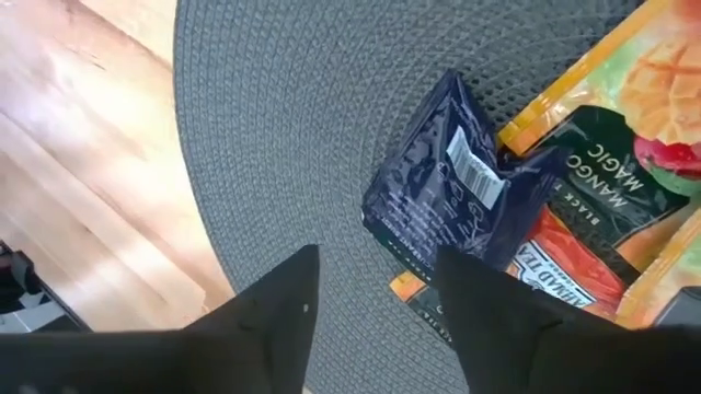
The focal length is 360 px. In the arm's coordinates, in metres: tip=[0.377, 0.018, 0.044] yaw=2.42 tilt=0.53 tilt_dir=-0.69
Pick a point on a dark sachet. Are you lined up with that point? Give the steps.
Dark sachet: pixel (444, 198)
Spot straight below the gripper: (420, 219)
Gap right in the picture ~ 0.009 m
Gap up in the picture ~ 0.011 m
Picture right, in the arm's axes = (cos(yaw), sin(yaw)) = (cos(2.42), sin(2.42)) = (-0.751, 0.661)
Picture up, in the arm's axes = (-sin(yaw), cos(yaw)) = (-0.661, -0.751)
Move = gap right * picture right + gap up * picture up = 0.009 * (-0.751, 0.661) + 0.011 * (-0.661, -0.751) = (-0.014, -0.002) m
Goal = tip + move = (0.377, 0.018) + (-0.014, -0.002) = (0.363, 0.016) m
Distance to move = sqrt((-0.014)**2 + (-0.002)**2) = 0.014 m
Lined up (within 0.02 m)? 0.014 < 0.02, so yes
